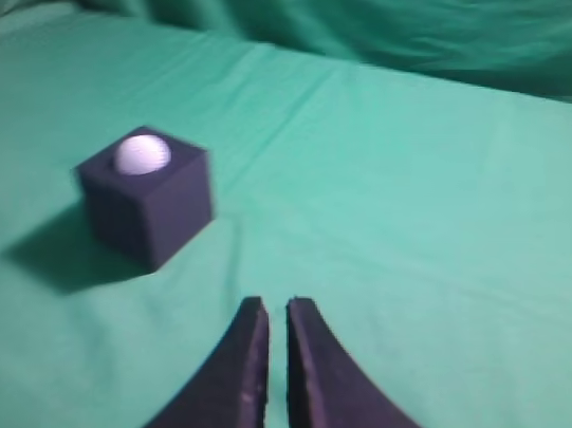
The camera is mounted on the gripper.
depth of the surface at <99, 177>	0.410 m.
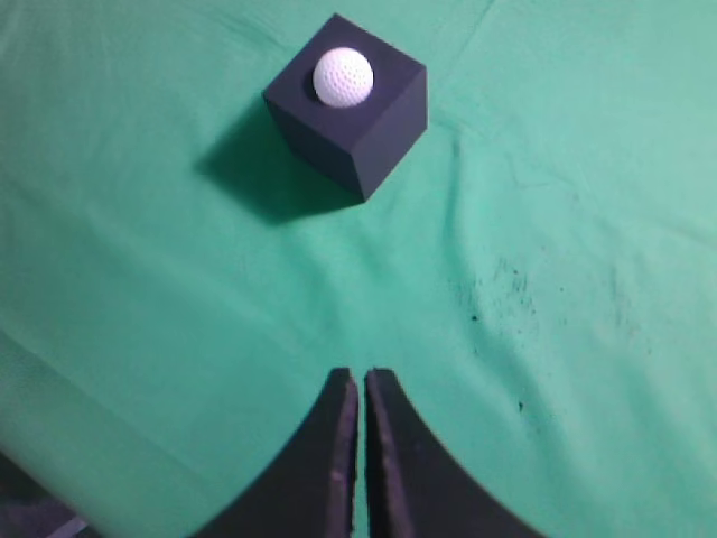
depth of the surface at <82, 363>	0.413 m.
